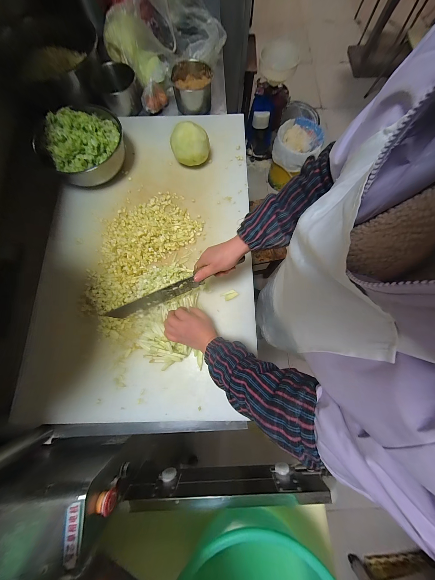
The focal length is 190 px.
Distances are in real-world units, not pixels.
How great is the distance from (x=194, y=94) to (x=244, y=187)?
371 millimetres

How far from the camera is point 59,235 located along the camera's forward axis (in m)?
0.588

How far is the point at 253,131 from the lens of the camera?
56.43 inches

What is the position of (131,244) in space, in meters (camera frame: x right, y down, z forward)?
(-0.249, -0.132, 0.554)

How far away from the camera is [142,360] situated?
51.4 centimetres

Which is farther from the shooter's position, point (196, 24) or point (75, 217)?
point (196, 24)

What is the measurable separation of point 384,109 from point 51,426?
2.714 ft

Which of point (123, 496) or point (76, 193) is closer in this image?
point (123, 496)

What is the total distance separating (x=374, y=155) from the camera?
175 mm

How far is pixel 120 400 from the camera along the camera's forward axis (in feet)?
1.627

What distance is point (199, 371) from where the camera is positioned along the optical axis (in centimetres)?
50.8

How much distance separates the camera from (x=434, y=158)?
13.0 centimetres

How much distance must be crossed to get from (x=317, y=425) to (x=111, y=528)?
2.125ft

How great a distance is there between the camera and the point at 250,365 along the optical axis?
1.146 ft

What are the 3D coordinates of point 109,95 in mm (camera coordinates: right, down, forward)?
(-358, -642, 636)

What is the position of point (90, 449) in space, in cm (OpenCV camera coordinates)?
(-32.0, 40.3, 48.7)

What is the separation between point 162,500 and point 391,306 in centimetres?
68.4

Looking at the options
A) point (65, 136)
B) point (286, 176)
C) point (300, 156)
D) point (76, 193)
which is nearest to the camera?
point (65, 136)

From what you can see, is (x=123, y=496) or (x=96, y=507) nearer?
(x=96, y=507)

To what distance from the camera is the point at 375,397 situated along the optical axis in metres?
0.148

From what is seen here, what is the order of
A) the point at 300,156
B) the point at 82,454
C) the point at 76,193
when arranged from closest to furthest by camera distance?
the point at 82,454 → the point at 76,193 → the point at 300,156

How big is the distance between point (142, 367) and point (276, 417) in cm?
37.5

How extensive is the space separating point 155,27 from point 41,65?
495mm
